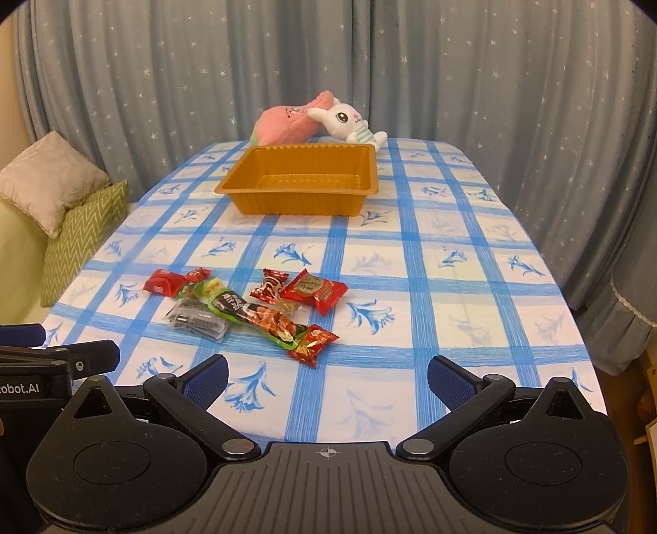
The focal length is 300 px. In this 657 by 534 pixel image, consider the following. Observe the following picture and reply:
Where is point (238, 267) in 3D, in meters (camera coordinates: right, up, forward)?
(-0.125, 0.024, 0.421)

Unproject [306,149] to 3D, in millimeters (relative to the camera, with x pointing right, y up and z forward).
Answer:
(-44, 279, 595)

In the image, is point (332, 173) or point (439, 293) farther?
point (332, 173)

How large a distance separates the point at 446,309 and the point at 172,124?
3.577 feet

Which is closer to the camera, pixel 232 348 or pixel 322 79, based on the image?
pixel 232 348

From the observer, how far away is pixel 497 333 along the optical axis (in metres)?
0.313

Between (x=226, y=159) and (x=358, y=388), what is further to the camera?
(x=226, y=159)

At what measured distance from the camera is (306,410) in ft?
0.864

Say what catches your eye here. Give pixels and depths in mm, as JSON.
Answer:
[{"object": "white rabbit plush", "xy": [349, 121], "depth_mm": 637}, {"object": "square red packet", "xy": [314, 290], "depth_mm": 341}]

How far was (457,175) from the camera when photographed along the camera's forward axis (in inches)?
24.88

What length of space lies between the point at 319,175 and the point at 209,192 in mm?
240

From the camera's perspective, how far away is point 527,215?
1.061 m

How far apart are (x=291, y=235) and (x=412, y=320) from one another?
0.768ft

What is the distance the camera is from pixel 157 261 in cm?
44.0

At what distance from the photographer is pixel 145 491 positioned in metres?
0.038

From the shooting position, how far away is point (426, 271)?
0.400 meters

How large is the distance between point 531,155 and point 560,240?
386mm

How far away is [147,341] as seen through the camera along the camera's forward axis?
0.322 metres
